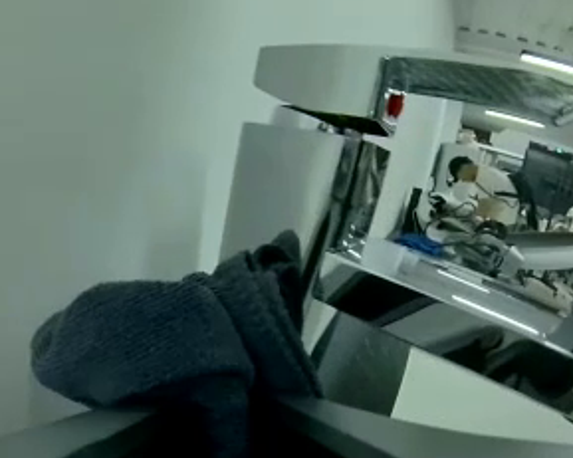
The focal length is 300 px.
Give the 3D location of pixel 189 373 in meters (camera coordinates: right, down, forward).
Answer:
(-0.028, 0.044, 0.081)

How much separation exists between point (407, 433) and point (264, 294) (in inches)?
2.29

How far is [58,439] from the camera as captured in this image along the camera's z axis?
0.163 feet

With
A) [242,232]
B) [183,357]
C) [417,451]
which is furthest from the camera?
[242,232]

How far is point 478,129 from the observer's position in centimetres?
449.2

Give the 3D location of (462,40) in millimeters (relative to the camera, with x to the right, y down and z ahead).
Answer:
(1975, -2009, 2877)

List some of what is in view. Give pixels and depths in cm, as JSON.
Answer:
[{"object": "cloth", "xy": [187, 340], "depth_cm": 8.4}]

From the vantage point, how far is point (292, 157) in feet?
0.293

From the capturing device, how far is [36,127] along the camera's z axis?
0.072 meters

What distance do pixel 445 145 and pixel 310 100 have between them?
390.0 cm

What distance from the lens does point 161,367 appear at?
3.10 inches

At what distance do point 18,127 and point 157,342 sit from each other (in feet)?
0.267

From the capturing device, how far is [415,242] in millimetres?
968

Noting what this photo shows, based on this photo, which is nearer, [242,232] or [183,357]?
[183,357]

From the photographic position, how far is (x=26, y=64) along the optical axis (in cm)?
6.3

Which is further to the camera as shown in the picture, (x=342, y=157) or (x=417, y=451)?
(x=342, y=157)

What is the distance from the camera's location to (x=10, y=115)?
64mm
